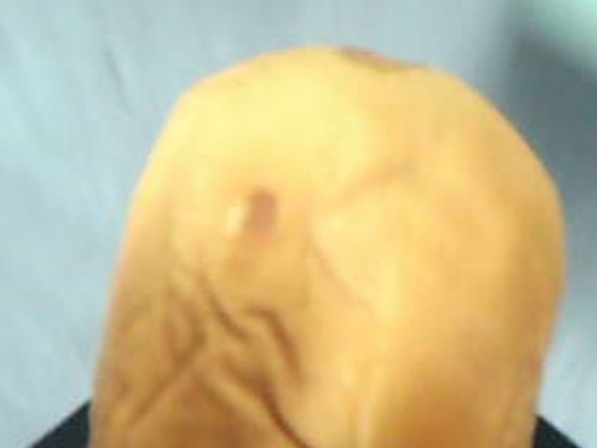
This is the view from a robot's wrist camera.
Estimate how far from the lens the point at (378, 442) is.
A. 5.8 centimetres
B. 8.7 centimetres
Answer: B
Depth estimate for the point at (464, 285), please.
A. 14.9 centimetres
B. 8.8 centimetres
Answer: B
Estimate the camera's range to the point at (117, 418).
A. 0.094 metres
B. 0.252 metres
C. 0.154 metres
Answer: A
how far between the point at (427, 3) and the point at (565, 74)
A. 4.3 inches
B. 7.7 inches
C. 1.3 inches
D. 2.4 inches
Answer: C
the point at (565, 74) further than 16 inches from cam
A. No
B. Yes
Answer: A
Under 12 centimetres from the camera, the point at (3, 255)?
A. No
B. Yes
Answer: A
